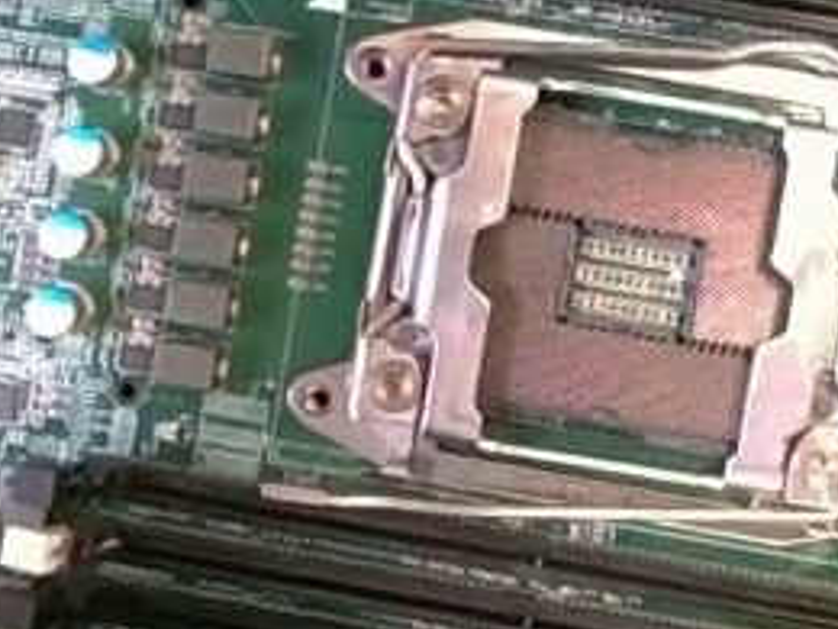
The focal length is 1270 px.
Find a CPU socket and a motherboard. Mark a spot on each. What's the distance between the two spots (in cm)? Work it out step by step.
CPU socket: pixel (639, 256), depth ≈ 20.6 cm
Motherboard: pixel (352, 217), depth ≈ 21.1 cm
Difference across the image ≈ 4.7 cm
Depth difference = 21.1 − 20.6 = 0.5 cm
Total distance = √(difference across the image² + depth difference²) = √(4.7² + 0.5²) = 4.7 cm
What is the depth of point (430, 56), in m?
0.207
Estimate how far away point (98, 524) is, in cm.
21.0
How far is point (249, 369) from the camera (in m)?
0.213
